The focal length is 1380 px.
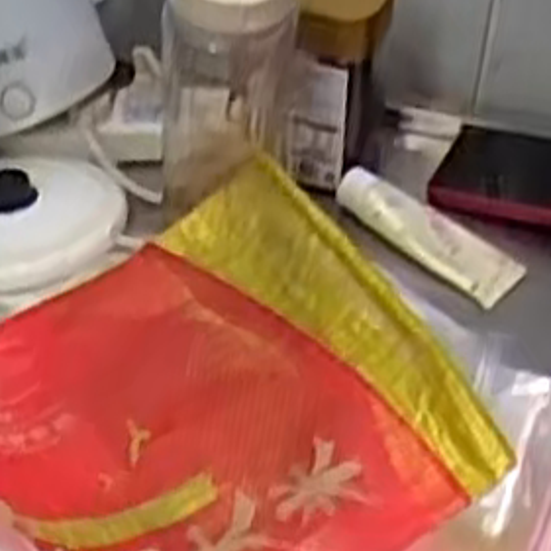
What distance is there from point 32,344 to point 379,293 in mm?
213

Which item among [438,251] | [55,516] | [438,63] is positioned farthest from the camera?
[438,63]

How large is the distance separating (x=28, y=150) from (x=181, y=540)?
0.383m

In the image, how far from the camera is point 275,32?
2.791 ft

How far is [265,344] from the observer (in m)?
0.829

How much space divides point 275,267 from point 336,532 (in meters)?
0.209

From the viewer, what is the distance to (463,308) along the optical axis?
0.909m

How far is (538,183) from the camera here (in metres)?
1.022

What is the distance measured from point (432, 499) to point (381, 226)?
0.990 ft

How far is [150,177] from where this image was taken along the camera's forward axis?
1.021m

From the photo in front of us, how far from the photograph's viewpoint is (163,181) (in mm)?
1009

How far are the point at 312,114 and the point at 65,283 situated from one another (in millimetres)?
214

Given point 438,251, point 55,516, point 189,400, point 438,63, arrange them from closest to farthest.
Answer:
1. point 55,516
2. point 189,400
3. point 438,251
4. point 438,63

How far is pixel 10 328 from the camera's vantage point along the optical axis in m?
0.848

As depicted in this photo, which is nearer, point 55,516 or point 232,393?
point 55,516

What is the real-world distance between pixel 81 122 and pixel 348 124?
193mm

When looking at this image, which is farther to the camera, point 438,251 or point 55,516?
point 438,251

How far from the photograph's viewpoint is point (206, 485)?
0.748 metres

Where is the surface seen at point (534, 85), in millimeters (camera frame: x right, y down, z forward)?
(198, -145, 1091)

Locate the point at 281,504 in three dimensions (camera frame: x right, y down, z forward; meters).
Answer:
(0.003, 0.123, 0.735)

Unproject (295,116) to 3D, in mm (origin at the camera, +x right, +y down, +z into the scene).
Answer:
(13, -111, 991)

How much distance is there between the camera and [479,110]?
1.070m

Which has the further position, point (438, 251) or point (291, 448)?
point (438, 251)
